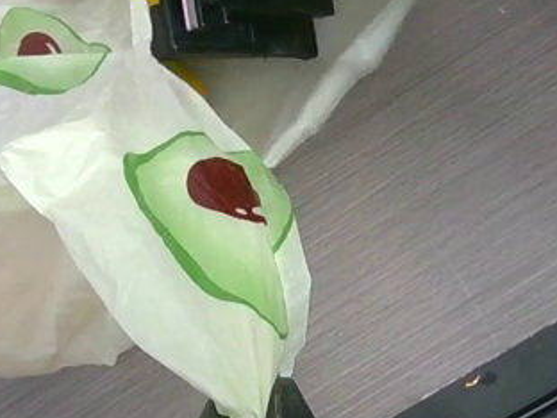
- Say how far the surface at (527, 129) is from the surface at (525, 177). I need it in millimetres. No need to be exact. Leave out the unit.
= 29
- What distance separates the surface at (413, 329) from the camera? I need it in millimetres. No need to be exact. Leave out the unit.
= 408
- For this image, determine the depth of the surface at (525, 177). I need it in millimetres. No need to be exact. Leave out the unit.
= 415
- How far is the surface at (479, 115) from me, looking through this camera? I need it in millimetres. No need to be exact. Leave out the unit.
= 424
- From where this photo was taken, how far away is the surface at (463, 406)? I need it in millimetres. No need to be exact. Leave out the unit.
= 406
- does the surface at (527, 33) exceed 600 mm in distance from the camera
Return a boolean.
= false
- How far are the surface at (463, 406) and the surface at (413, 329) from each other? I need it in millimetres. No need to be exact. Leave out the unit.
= 55
